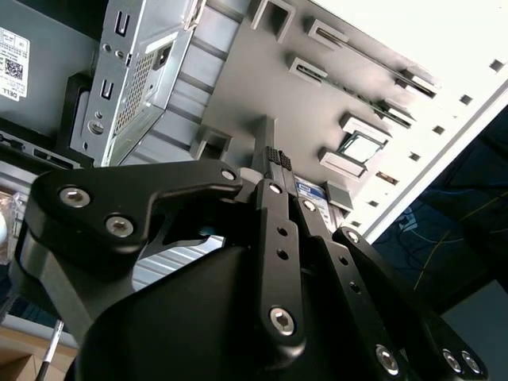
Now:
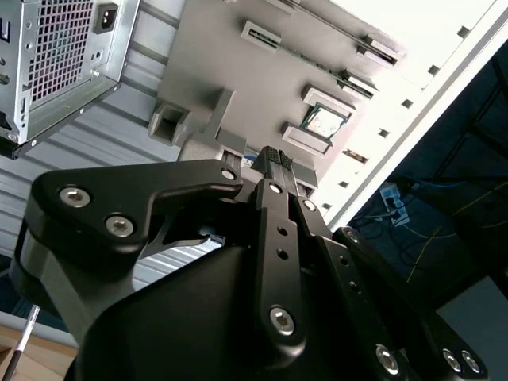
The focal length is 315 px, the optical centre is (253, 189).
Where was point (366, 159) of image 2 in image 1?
[396, 181]
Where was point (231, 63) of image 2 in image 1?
[274, 93]
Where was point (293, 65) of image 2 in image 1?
[334, 95]
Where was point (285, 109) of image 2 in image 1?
[324, 135]
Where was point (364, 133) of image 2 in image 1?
[396, 156]
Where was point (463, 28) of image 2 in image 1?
[496, 61]
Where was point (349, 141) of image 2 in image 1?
[381, 163]
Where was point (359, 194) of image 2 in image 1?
[388, 213]
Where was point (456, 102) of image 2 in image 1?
hidden
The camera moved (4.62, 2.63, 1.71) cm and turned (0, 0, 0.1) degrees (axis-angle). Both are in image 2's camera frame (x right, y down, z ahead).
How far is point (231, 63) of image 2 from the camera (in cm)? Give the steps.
Same point in image 1: (274, 93)
Lens distortion: small
Corrected for the turn = (274, 93) rotated by (0, 0, -0.1) degrees = (274, 93)
Disparity in x = 274 - 231 = 43 px
Pixels from centre = 274 - 253 = 21 px
Depth = (focal length · move right - pixels from centre · move ahead) / disparity = (315 · 4.62 - 21 · 1.71) / 43 = (1455.3 - 35.91) / 43 = 1419.39 / 43 = 33.0 cm
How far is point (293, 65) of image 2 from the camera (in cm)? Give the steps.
Same point in image 1: (334, 95)
Lens distortion: small
Corrected for the turn = (334, 95) rotated by (0, 0, -0.1) degrees = (334, 95)
Disparity in x = 334 - 293 = 41 px
Pixels from centre = 334 - 253 = 81 px
Depth = (focal length · move right - pixels from centre · move ahead) / disparity = (315 · 4.62 - 81 · 1.71) / 41 = (1455.3 - 138.51) / 41 = 1316.79 / 41 = 32.1 cm
